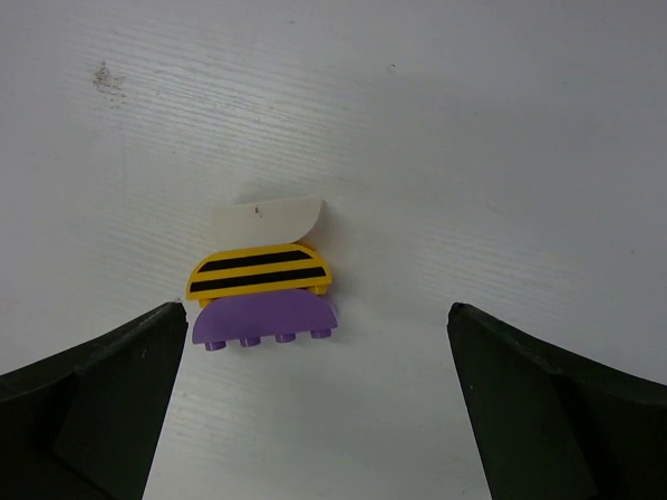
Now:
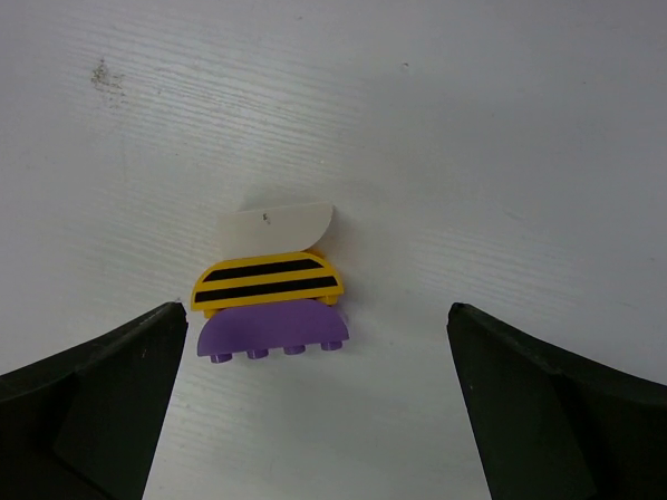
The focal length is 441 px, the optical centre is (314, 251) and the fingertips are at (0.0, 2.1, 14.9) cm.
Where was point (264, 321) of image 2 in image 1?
[257, 310]
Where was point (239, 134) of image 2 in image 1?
[233, 133]
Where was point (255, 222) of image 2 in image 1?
[248, 216]
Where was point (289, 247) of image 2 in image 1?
[280, 239]
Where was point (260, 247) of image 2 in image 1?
[252, 239]
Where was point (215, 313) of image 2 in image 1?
[210, 302]
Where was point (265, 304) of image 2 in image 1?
[257, 294]
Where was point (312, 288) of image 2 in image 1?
[302, 278]
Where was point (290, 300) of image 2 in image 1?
[281, 290]
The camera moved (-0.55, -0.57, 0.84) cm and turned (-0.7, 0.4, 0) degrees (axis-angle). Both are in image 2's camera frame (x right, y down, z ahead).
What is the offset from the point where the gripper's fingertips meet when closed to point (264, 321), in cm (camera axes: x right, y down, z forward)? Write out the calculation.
Same point in image 1: (257, 310)
Lens distortion: small
Corrected for the turn = (257, 310) rotated by (0.7, -0.4, 0) degrees = (254, 305)
Shift in y = 305 - 321 = -16 px
Pixels from centre = 305 - 251 = 54 px
Depth = (focal length * move down - pixels from centre * move ahead) / shift = (441 * (-0.57) - 54 * 0.84) / (-16) = (-251.37 - 45.36) / (-16) = -296.73 / (-16) = 18.5 cm
Right of the camera = (x - centre x) * depth / focal length = (264 - 314) * 18.5 / 441 = -2.1 cm
Down from the camera = (y - centre y) * depth / focal length = (321 - 251) * 18.5 / 441 = 2.9 cm
Offset = (right, down, depth) - fingertips = (-2.1, 2.9, 18.5) - (0.0, 2.1, 14.9) = (-2.1, 0.8, 3.6) cm
Would the fingertips close on that exact spot? no
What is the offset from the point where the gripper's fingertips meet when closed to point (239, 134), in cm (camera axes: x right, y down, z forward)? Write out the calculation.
Same point in image 1: (233, 133)
Lens distortion: small
Corrected for the turn = (233, 133) rotated by (0.7, -0.4, 0) degrees = (230, 127)
Shift in x = 230 - 239 = -9 px, too small to triangulate
Depth by eye: about 20.4 cm
Right of the camera = (x - centre x) * depth / focal length = (239 - 314) * 20.4 / 441 = -3.5 cm
Down from the camera = (y - centre y) * depth / focal length = (134 - 251) * 20.4 / 441 = -5.4 cm
Offset = (right, down, depth) - fingertips = (-3.5, -5.4, 20.4) - (0.0, 2.1, 14.9) = (-3.5, -7.5, 5.5) cm
Would the fingertips close on that exact spot? no
